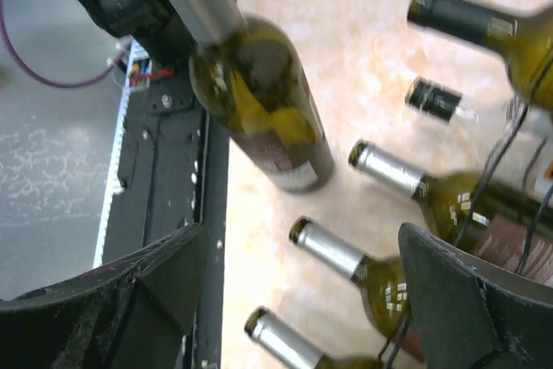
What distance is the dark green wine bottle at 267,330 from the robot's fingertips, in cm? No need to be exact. 17 centimetres
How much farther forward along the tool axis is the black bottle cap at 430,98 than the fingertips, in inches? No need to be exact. 7 inches
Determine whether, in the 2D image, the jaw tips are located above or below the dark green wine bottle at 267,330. Above
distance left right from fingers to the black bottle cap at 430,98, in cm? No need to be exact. Right by 12 centimetres
